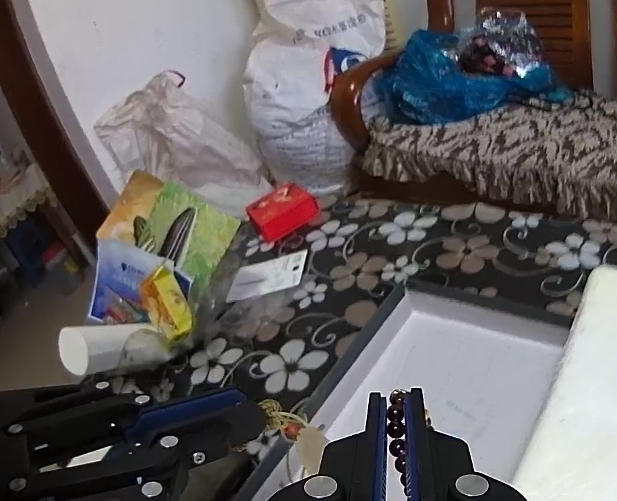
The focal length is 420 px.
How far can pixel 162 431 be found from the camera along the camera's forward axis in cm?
14.0

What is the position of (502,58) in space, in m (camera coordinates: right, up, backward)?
(0.524, 0.583, -1.025)

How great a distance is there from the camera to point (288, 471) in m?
0.294

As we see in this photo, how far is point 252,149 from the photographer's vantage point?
1.266 m

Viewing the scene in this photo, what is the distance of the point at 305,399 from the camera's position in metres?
0.363

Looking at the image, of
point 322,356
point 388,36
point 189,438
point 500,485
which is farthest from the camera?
point 388,36

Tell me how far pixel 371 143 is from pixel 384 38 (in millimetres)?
425

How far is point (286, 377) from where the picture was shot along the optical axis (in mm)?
394

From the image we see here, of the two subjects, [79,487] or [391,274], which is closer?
[79,487]

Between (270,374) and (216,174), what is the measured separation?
95.0cm

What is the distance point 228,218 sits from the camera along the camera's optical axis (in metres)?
0.468

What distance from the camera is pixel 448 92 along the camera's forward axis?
3.327ft

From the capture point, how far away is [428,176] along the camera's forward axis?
0.946 metres

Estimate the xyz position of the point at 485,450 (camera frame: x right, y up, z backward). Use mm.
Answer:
(121, -142, -249)

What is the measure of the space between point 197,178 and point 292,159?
32.0 centimetres

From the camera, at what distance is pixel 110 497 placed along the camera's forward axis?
102mm

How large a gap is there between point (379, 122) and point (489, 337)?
2.877 feet

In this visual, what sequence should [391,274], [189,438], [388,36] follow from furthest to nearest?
[388,36] > [391,274] > [189,438]

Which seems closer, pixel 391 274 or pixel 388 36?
pixel 391 274

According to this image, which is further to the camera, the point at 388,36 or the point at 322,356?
the point at 388,36

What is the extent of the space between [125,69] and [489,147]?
3.608 ft

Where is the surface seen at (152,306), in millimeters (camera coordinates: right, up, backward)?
(-186, -60, -462)

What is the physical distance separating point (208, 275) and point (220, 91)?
109.1cm
